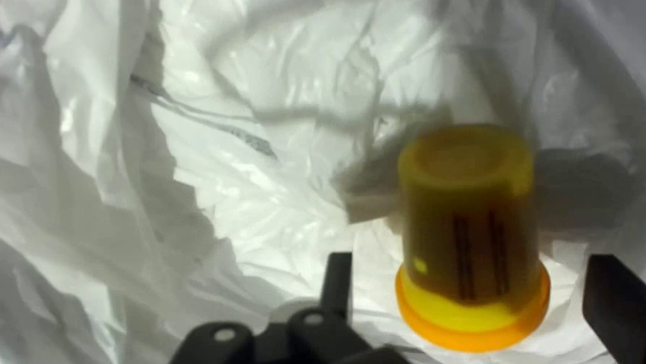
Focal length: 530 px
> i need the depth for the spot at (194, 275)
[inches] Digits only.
8.6
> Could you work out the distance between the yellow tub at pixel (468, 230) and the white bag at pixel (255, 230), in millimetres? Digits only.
95
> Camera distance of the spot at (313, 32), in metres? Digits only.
0.147
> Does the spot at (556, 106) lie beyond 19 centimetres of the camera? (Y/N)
N
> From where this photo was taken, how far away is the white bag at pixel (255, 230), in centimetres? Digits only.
21.3
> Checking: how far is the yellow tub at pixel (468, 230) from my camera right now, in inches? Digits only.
5.7
